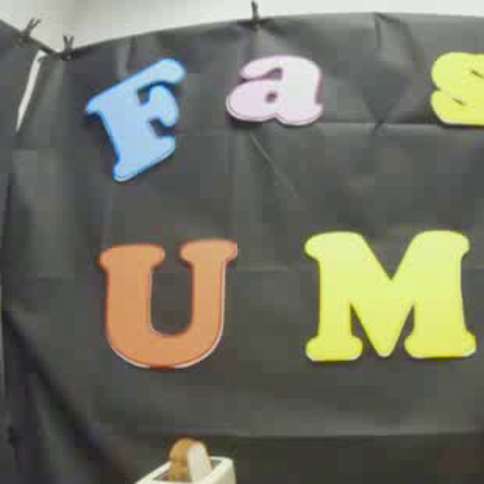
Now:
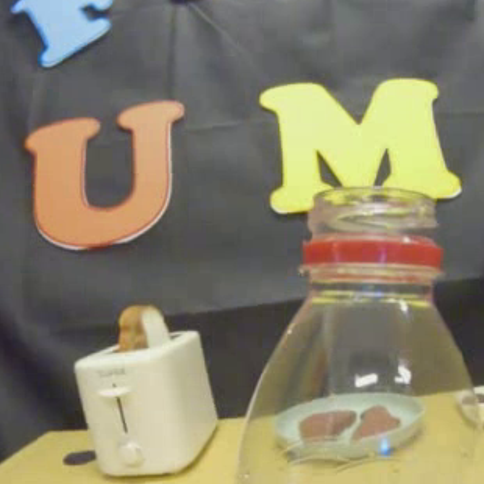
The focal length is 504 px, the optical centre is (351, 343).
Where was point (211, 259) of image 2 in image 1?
[254, 390]
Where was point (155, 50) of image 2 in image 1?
[215, 180]
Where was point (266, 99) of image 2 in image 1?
[310, 246]
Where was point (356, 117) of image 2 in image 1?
[389, 271]
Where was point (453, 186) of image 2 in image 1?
[469, 345]
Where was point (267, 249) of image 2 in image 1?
[301, 389]
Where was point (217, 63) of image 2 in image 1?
[270, 202]
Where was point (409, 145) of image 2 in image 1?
[435, 302]
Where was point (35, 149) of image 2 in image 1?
[107, 267]
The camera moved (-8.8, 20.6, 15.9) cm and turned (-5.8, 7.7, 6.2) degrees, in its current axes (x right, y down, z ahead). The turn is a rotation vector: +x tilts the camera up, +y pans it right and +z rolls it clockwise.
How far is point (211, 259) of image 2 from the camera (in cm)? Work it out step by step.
Match in image 1: (254, 390)
Lens distortion: too large to triangulate
Depth by eye ≈ 81.7 cm
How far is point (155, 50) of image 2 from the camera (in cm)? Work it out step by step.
Match in image 1: (215, 180)
Lens distortion: too large to triangulate
Depth by eye ≈ 77.7 cm
